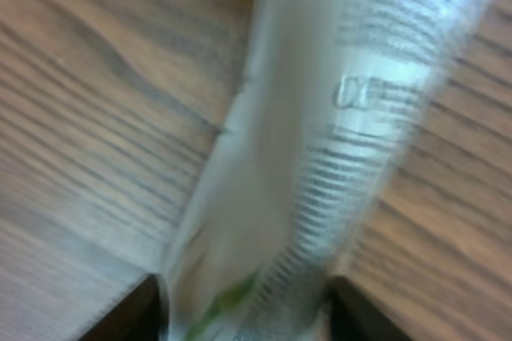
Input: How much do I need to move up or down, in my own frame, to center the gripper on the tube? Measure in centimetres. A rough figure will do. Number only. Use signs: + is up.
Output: 6
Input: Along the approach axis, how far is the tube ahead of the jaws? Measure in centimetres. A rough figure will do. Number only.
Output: 3
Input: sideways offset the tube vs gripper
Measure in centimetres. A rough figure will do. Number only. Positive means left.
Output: -3
